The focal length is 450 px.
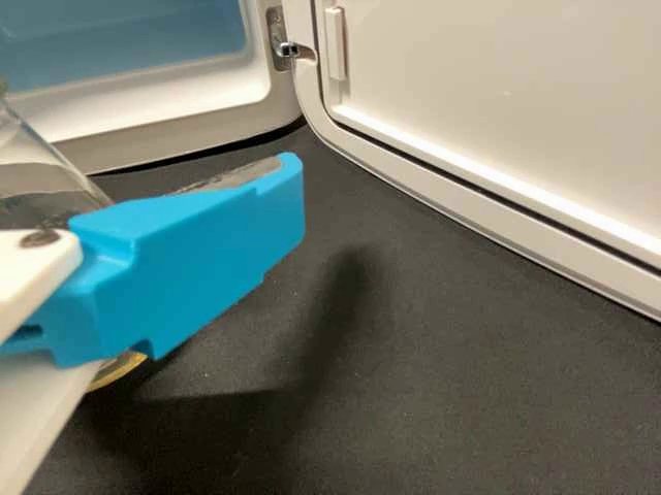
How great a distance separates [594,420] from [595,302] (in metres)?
0.050

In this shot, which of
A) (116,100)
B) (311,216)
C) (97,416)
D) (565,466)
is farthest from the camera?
(116,100)

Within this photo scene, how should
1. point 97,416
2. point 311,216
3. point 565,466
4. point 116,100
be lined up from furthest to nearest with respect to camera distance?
point 116,100 > point 311,216 > point 97,416 > point 565,466

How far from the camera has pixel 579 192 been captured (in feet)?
0.546

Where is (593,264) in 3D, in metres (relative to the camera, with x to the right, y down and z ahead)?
(0.101, 0.006, 0.172)

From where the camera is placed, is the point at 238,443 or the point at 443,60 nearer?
the point at 238,443

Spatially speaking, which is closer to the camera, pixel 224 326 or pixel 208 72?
pixel 224 326

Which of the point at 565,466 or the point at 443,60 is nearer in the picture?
the point at 565,466

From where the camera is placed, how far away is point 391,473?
0.474 feet

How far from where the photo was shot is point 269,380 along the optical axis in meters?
0.173

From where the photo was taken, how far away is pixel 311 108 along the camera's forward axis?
0.883 feet

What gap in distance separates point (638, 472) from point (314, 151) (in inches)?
8.65

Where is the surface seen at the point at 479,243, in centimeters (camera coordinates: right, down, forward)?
(7.1, -0.2, 21.0)

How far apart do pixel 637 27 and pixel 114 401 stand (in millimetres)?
214

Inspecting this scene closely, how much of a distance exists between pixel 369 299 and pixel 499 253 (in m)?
0.064

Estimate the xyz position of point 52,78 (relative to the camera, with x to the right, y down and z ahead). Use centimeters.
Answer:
(-19.8, -12.3, 32.8)

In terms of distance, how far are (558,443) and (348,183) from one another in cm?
16.1

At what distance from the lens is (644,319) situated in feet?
0.565

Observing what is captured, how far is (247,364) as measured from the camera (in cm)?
17.9

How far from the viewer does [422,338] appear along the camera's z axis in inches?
7.02

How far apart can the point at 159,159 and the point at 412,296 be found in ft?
0.628

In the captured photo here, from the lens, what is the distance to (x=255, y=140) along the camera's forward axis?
0.301 meters

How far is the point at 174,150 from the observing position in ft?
0.950
